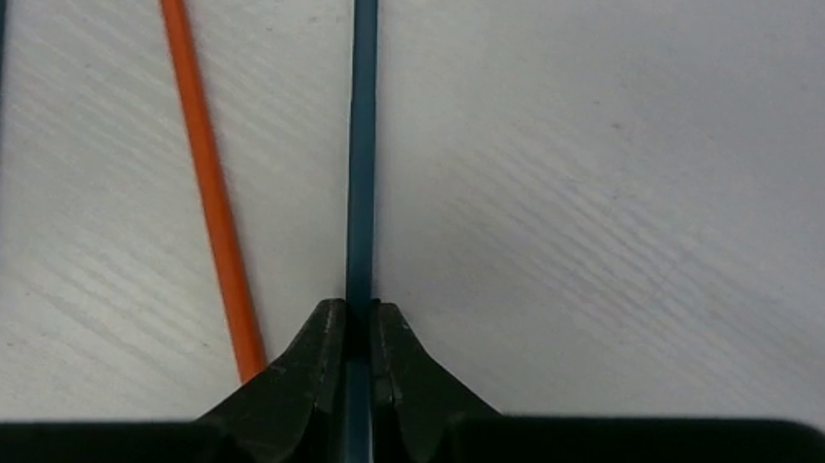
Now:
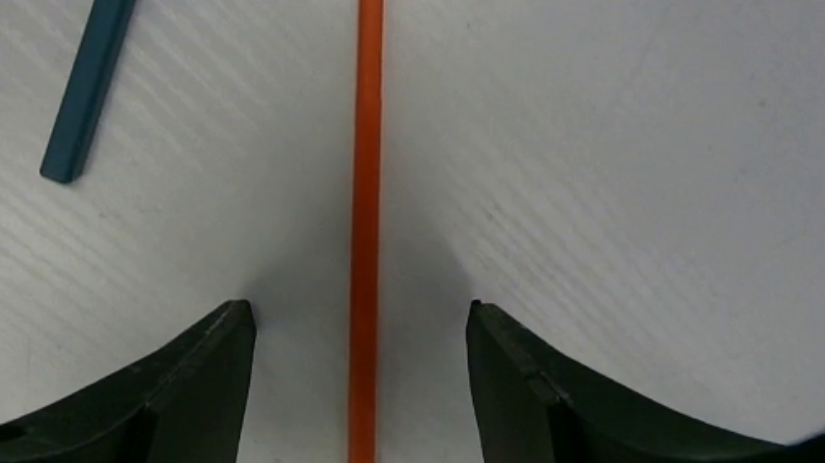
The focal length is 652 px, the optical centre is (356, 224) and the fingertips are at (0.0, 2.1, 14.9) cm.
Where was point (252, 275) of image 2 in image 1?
[151, 370]
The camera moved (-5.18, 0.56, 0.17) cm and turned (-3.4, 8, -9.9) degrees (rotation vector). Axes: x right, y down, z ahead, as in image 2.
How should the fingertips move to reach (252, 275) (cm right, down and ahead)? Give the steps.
Match in image 1: (151, 370)
Lens distortion: small
Corrected for the turn = (151, 370) rotated by (3.4, -8, 9.9) degrees = (28, 290)
Parallax in x = 28 - 252 = -224 px
Pixels from centre = 28 - 356 = -328 px
Depth = (focal length * move right - pixels from centre * move ahead) / parallax = (652 * (-5.18) - (-328) * 0.17) / (-224) = (-3377.36 - (-55.76)) / (-224) = -3321.6 / (-224) = 14.8 cm
Right of the camera = (x - centre x) * depth / focal length = (252 - 356) * 14.8 / 652 = -2.4 cm
Down from the camera = (y - centre y) * depth / focal length = (275 - 224) * 14.8 / 652 = 1.2 cm
Offset = (right, down, depth) - fingertips = (-2.4, 1.2, 14.8) - (0.0, 2.1, 14.9) = (-2.4, -0.9, -0.1) cm
Would the fingertips close on that exact spot? maybe
